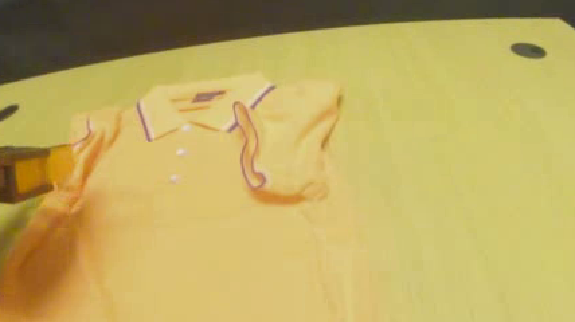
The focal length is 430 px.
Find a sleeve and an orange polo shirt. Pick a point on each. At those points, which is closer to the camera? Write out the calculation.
Sleeve: at (289, 124), depth ≈ 44.1 cm
Orange polo shirt: at (188, 242), depth ≈ 33.4 cm
Compare the depths: 33.4 < 44.1
Closer: orange polo shirt
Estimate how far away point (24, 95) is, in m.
0.63
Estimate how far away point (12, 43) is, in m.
0.67
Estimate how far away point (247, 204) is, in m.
0.36
